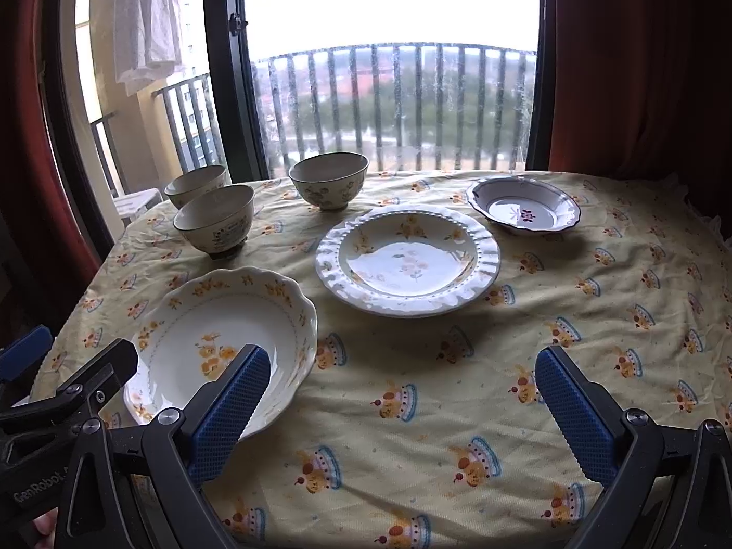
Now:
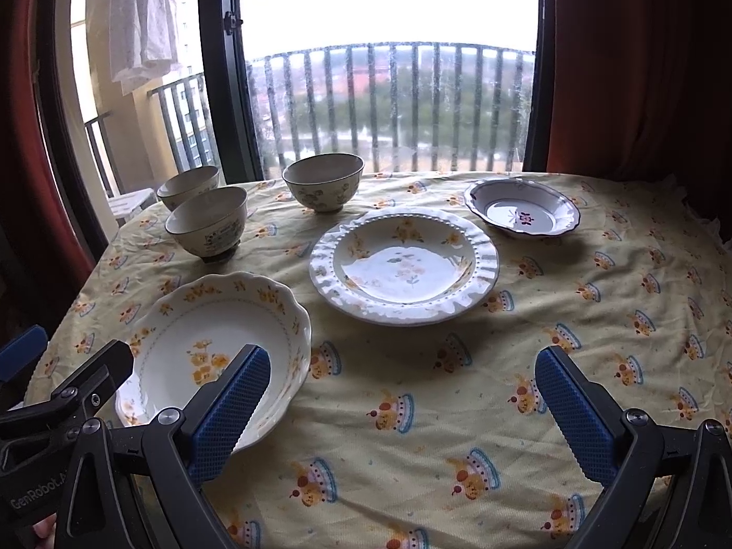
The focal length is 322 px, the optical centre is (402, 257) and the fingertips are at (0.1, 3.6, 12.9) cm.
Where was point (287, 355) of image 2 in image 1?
[294, 346]
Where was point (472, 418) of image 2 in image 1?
[474, 407]
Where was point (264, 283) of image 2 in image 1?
[271, 277]
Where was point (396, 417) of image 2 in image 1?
[400, 406]
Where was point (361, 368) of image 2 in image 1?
[366, 359]
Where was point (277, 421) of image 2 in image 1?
[282, 410]
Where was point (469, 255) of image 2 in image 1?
[471, 250]
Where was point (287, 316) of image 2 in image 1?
[294, 308]
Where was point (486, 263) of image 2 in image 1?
[487, 258]
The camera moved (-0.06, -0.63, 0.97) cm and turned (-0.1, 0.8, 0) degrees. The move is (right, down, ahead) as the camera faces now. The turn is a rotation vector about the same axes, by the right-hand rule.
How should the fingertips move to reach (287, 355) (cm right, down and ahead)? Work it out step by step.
In image 1: (294, 346)
Lens distortion: small
Without the rotation = (294, 346) rotated by (0.1, -0.8, 0) degrees = (289, 346)
Shift in y = 346 - 355 = -9 px, too small to triangulate
Depth by eye ≈ 26.4 cm
Right of the camera ≈ -10.2 cm
Down from the camera ≈ 8.8 cm
From the fingertips = (right, down, depth) - fingertips = (-10.2, 8.8, 26.4) - (0.1, 3.6, 12.9) = (-10.3, 5.2, 13.5) cm
Between the fingers? no
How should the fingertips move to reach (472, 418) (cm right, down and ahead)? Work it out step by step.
In image 1: (474, 407)
Lens distortion: too large to triangulate
Depth by eye ≈ 23.1 cm
Right of the camera ≈ 5.6 cm
Down from the camera ≈ 13.0 cm
From the fingertips = (right, down, depth) - fingertips = (5.6, 13.0, 23.1) - (0.1, 3.6, 12.9) = (5.5, 9.4, 10.2) cm
Between the fingers? no
